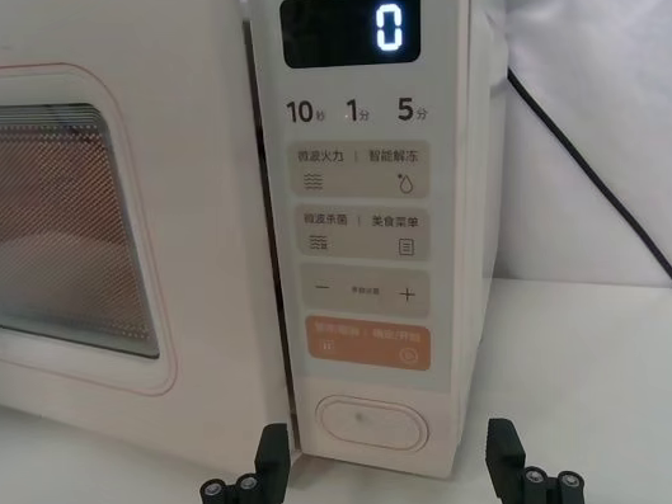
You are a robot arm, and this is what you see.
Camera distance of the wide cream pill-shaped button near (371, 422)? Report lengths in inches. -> Approx. 9.7 in
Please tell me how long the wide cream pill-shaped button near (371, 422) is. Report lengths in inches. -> Approx. 2.2 in
